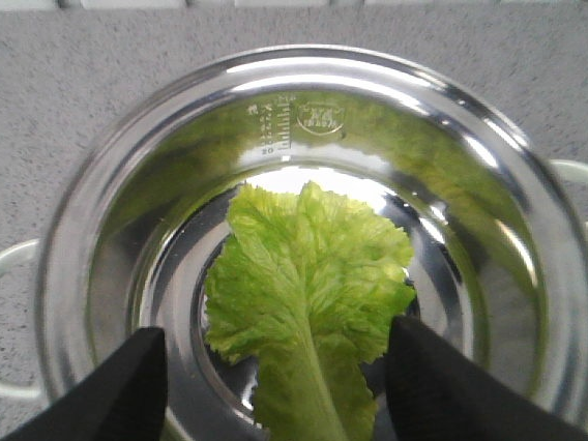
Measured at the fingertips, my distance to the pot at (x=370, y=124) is 19.4 centimetres.
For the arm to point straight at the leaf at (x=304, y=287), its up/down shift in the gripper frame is 5.8 centimetres down.
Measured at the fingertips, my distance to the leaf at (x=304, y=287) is 15.2 centimetres.
